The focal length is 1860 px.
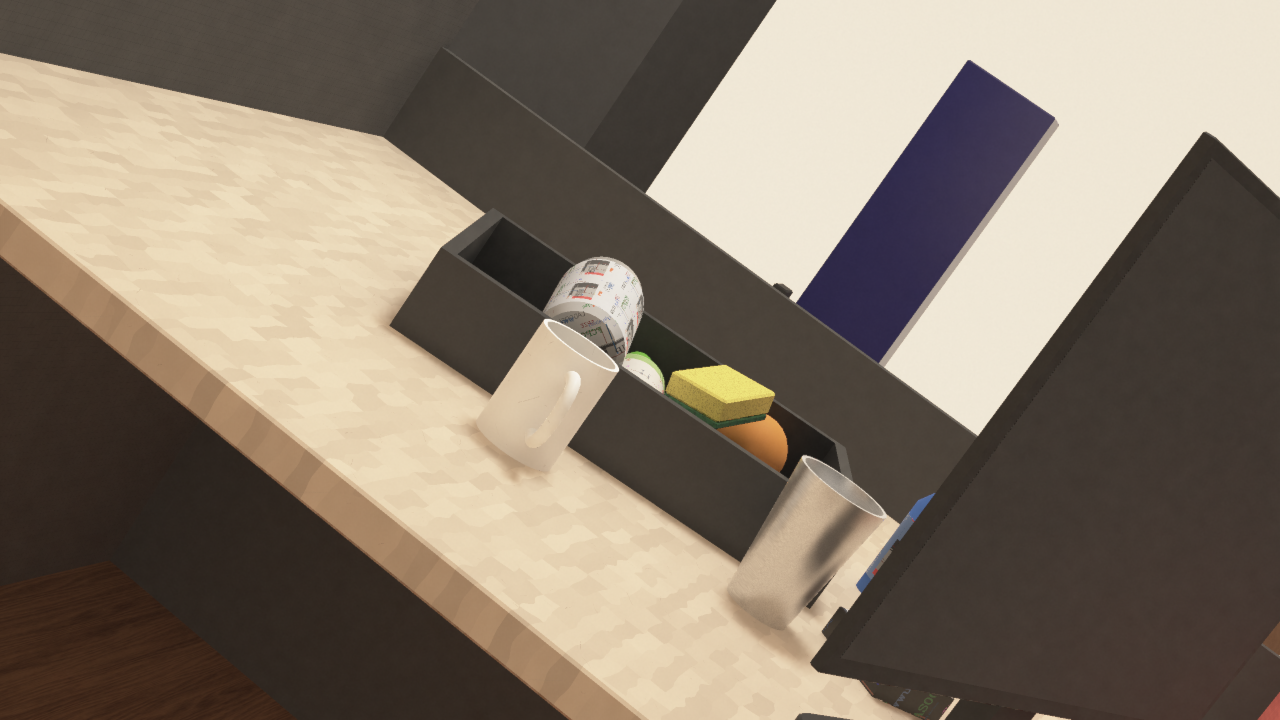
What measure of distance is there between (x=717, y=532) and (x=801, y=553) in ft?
0.452

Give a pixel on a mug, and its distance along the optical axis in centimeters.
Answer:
[546,395], 133.2 centimeters

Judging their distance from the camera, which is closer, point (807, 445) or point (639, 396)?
point (639, 396)

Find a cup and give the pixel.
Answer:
(803, 543)

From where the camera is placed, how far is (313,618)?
2.209 meters

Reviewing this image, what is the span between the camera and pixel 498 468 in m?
1.298

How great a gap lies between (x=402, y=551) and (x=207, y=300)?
25.5 centimetres

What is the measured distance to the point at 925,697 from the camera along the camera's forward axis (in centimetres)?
138.4

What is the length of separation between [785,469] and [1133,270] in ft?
2.701

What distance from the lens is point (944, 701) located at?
4.570 ft

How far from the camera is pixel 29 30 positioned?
147.4cm

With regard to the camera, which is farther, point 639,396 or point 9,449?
point 9,449

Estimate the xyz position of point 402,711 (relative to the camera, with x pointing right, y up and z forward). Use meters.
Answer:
(-0.278, -0.412, 2.180)

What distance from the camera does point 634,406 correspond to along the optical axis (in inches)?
57.25

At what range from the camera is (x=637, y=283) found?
5.203 ft

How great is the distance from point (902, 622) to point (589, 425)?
0.490m

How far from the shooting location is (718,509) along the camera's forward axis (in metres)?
1.465

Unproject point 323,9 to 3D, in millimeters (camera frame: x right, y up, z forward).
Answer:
(-315, 349, 1856)

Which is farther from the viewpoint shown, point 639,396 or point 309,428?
point 639,396
